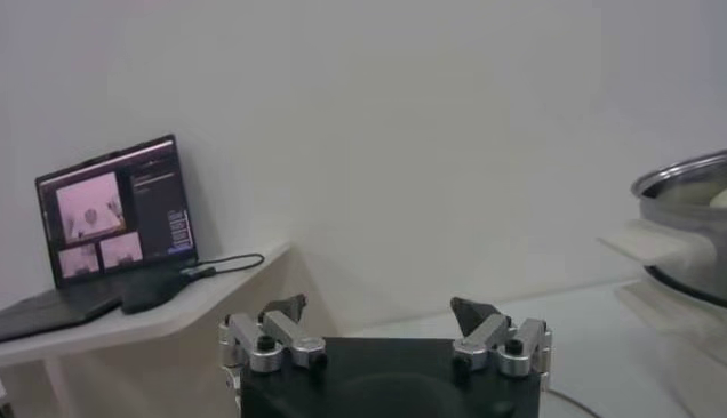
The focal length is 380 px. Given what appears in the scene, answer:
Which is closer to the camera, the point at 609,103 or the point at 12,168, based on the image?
the point at 609,103

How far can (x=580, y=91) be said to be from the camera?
1.975 feet

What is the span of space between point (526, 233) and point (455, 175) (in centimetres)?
15.9

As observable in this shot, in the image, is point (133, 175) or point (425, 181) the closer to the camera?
point (425, 181)

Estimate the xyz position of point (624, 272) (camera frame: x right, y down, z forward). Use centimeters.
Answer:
(44.3, 10.7, 62.8)

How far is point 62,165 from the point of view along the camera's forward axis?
2.697ft

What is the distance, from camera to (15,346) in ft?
1.57

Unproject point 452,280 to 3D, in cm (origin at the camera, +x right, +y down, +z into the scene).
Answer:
(16.3, 13.1, 69.0)

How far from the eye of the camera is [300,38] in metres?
0.68

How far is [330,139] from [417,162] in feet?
0.54

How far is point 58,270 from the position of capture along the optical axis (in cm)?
80.8

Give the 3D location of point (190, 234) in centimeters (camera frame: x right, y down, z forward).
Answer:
(-33.5, 5.0, 72.7)

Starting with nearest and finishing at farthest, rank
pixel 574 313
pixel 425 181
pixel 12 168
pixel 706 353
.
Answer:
pixel 706 353, pixel 574 313, pixel 425 181, pixel 12 168

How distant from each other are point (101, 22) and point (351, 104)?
54.1 cm

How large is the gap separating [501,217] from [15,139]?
104.7 cm

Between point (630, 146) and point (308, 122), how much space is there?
0.55 m

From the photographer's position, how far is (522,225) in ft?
2.13

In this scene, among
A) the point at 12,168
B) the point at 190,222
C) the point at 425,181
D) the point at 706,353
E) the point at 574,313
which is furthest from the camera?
the point at 12,168

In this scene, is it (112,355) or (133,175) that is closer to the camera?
(133,175)

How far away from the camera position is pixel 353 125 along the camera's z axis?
0.68 meters

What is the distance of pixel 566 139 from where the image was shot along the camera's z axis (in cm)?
61.7

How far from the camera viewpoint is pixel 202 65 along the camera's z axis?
721 millimetres

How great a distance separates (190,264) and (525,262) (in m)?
0.61
